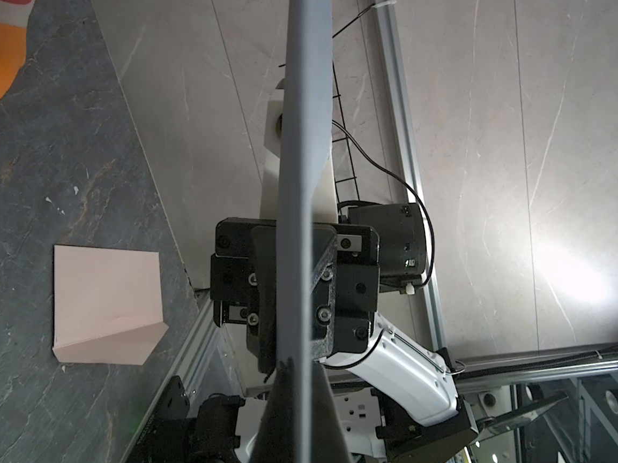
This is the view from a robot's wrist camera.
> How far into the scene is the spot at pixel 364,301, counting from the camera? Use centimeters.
23.0 centimeters
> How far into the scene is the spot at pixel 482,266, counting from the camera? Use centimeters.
76.7 centimeters
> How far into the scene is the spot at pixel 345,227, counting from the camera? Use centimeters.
23.0 centimeters
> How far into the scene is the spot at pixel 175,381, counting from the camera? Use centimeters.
63.7 centimeters
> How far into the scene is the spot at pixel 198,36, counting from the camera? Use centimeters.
63.4 centimeters
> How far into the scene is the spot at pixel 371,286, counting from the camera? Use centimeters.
22.9 centimeters
